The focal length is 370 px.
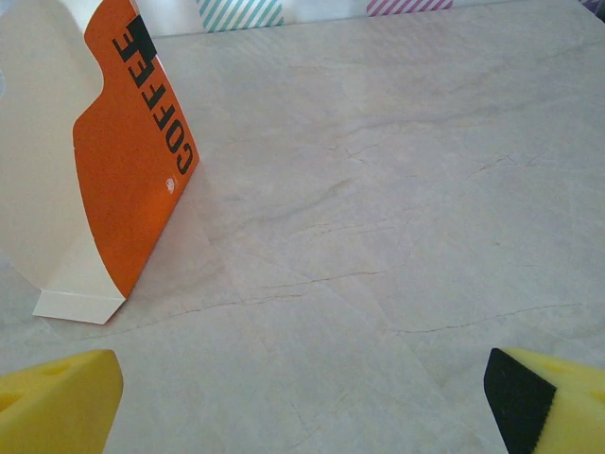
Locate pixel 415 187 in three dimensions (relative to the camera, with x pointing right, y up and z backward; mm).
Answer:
(72, 25, -229)

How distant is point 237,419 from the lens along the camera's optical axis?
0.155 m

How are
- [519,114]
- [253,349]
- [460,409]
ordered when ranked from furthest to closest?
[519,114]
[253,349]
[460,409]

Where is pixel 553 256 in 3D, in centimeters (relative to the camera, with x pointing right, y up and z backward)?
(13.1, -1.5, -18.9)

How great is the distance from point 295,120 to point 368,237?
4.88 inches

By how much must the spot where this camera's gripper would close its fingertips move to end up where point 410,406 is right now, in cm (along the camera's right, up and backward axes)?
(4.5, -3.8, -5.9)

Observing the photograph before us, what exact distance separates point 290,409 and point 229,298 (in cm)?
6.3

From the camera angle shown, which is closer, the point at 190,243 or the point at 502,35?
the point at 190,243

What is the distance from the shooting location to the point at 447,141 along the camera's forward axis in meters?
0.253

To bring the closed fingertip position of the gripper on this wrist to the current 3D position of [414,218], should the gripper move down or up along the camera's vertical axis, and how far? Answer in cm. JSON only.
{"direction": "up", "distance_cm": 4.0}

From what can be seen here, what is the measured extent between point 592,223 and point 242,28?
372 mm

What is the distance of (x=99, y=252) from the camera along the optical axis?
170 millimetres

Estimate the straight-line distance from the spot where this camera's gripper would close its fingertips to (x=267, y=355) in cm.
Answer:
8.3

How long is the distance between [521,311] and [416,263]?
52 mm

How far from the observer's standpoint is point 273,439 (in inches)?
5.85

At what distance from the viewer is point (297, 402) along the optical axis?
6.17 inches

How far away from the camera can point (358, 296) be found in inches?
7.31

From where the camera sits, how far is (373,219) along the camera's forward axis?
0.216 meters

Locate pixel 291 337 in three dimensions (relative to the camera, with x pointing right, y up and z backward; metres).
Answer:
(-0.003, -0.051, -0.175)

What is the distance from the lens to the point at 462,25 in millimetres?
358

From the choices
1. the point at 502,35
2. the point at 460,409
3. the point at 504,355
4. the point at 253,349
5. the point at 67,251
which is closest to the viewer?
the point at 504,355

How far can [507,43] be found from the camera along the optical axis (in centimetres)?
33.0

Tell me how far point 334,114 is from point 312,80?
5.5cm

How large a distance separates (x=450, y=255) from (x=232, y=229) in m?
0.123

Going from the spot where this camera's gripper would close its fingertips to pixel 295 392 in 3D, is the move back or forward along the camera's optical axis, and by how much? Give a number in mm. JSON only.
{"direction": "forward", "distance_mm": 67}

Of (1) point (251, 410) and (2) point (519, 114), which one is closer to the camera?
(1) point (251, 410)

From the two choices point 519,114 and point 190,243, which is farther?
point 519,114
